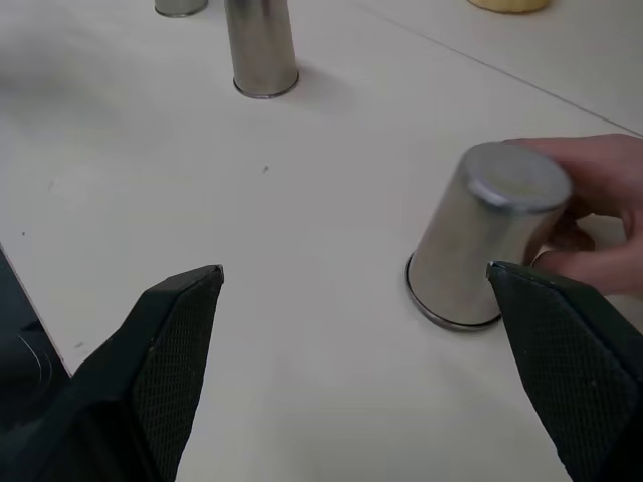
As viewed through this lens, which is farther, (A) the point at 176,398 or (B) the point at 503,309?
(B) the point at 503,309

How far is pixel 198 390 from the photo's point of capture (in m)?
0.08

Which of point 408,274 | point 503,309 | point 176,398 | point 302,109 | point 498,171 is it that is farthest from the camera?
point 302,109

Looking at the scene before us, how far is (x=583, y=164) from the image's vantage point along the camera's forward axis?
180 mm

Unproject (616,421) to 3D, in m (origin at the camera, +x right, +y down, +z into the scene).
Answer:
(0.046, 0.028, 0.060)

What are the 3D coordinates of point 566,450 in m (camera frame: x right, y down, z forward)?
(0.046, 0.039, 0.071)

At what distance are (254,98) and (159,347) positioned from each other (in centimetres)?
30.0

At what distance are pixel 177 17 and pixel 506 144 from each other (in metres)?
0.39

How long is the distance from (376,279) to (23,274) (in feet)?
0.69

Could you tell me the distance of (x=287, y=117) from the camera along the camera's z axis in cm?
31.6

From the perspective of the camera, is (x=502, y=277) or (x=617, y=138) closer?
(x=502, y=277)

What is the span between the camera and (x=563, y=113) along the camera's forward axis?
31.3 centimetres

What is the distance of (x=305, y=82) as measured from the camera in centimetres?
34.3

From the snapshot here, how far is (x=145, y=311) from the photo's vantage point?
71 mm

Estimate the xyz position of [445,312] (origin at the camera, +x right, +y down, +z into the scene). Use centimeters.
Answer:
(6.4, 3.6, 19.3)

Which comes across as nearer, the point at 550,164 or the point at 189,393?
the point at 189,393

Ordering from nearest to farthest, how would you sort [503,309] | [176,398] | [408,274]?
1. [176,398]
2. [503,309]
3. [408,274]

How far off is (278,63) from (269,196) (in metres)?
0.13

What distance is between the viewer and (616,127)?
0.990 ft

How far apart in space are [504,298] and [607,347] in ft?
0.12

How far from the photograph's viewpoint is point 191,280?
0.09m

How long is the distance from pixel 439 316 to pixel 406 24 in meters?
0.33

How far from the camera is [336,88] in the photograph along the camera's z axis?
1.105ft
